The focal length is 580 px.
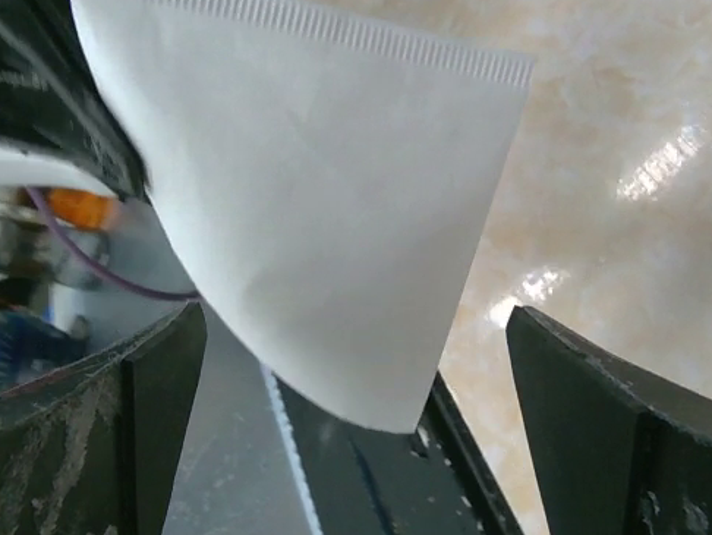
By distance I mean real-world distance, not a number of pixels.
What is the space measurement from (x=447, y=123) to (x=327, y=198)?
37 millimetres

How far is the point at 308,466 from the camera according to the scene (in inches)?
15.84

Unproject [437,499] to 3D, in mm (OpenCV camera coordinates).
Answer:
(45, 129, 324)

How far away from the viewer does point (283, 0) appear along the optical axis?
0.14 m

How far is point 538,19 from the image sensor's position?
323 mm

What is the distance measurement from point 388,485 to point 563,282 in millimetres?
163

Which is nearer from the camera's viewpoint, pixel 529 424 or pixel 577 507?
pixel 577 507

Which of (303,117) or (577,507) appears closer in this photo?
(577,507)

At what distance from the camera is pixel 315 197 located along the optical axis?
15.1 centimetres

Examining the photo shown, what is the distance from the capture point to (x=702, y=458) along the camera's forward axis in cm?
6.6

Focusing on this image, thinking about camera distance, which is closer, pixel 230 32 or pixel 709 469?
pixel 709 469

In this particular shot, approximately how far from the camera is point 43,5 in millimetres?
143

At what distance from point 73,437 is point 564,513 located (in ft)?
0.29

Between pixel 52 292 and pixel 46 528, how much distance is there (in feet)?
3.19

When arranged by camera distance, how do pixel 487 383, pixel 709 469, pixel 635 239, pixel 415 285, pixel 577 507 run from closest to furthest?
pixel 709 469 → pixel 577 507 → pixel 415 285 → pixel 635 239 → pixel 487 383

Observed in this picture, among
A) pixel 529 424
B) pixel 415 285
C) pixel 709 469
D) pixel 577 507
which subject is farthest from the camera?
pixel 415 285

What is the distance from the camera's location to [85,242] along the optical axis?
789 millimetres

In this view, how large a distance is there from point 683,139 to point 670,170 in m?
0.01

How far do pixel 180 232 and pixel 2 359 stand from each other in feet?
2.13

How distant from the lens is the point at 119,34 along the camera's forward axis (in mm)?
134

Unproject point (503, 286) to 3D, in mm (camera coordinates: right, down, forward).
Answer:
(81, 10, 315)

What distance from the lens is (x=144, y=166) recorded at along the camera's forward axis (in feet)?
0.49

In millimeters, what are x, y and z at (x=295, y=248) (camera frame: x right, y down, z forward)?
(-16, -5, 156)
